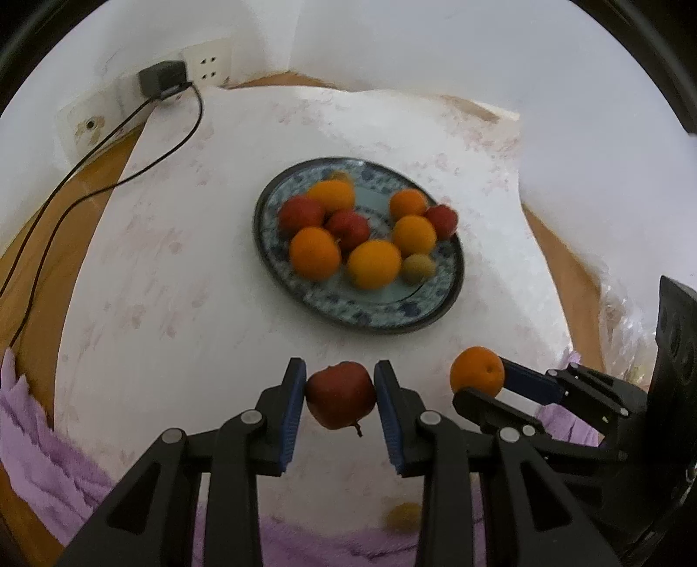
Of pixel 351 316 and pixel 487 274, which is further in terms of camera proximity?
pixel 487 274

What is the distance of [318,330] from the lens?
0.176m

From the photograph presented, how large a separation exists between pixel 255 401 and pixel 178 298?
0.088 m

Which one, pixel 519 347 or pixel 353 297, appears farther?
pixel 519 347

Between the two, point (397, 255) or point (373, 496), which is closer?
point (373, 496)

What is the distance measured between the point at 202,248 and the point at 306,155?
15.4 cm

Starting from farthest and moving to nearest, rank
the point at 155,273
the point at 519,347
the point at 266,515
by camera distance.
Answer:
the point at 519,347 → the point at 155,273 → the point at 266,515

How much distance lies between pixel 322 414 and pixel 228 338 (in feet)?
0.285

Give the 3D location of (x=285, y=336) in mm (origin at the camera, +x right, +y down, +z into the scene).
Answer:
(-34, 25, 170)

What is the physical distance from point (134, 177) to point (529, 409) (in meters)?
0.433

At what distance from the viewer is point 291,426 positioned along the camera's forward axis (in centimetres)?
8.3

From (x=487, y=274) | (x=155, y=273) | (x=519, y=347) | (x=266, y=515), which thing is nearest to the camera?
(x=266, y=515)

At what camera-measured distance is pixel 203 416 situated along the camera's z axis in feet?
0.442

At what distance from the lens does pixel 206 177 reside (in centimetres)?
21.4

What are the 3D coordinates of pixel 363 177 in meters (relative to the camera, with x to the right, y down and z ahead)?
(0.025, -0.118, 0.243)

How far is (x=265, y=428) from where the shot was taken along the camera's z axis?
0.074 m

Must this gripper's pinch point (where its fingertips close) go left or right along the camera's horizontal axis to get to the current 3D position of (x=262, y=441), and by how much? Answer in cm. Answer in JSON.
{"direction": "left", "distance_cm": 2.3}

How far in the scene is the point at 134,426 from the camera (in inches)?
4.64

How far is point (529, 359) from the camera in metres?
0.209

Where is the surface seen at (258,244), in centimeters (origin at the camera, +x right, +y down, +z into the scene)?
(-5.3, -3.6, 17.1)

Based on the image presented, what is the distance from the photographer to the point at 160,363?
140mm

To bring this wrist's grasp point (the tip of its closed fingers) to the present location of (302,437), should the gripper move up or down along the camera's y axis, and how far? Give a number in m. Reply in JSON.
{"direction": "down", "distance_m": 0.049}

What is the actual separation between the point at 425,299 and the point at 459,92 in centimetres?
33.0

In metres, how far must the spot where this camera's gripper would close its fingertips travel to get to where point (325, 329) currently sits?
0.050

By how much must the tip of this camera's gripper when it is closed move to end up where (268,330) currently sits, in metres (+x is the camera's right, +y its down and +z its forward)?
(-0.044, -0.013, 0.038)

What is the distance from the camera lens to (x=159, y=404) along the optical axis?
13.0 cm

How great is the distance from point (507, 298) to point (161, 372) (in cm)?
30.6
